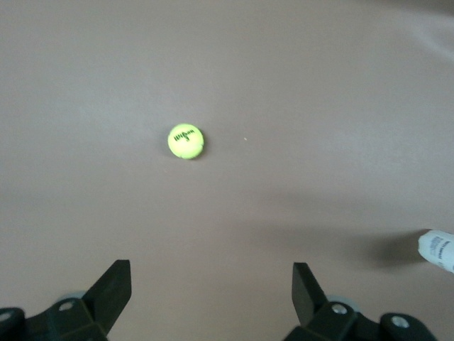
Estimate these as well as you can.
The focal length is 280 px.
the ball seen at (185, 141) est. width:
7 cm.
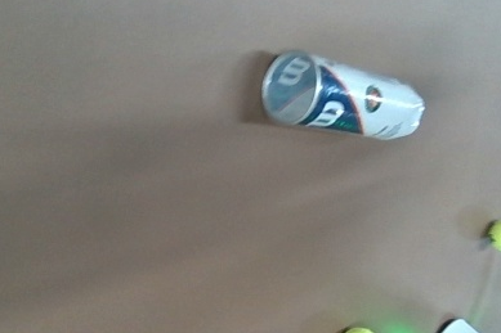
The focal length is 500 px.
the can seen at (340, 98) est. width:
7 cm.
